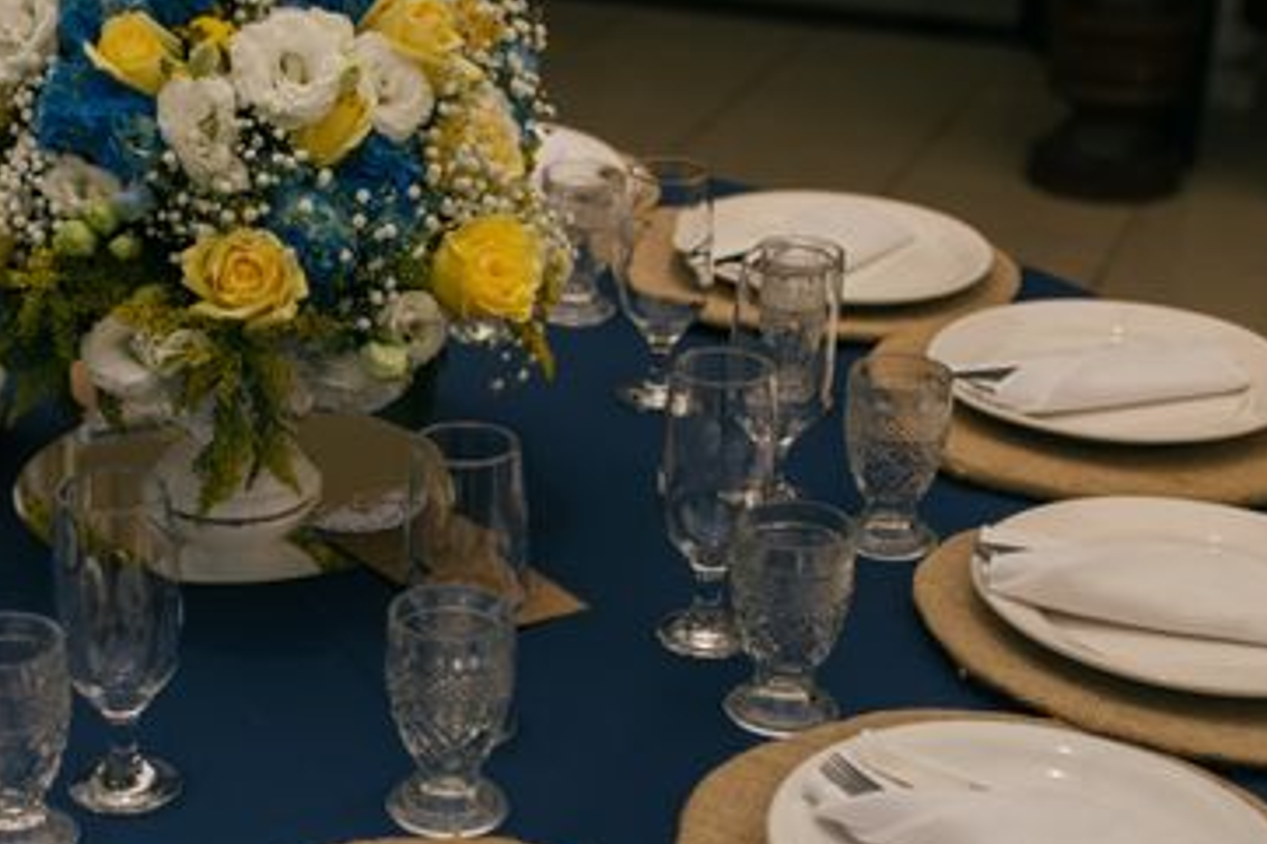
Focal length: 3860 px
[INFO] length (the clear wine glass at pixel (120, 625)) (meters): 0.18
[INFO] the clear wine glass at pixel (120, 625) grasp width (meters): 0.06
[INFO] the clear wine glass at pixel (120, 625) z distance from camera (meters): 2.01
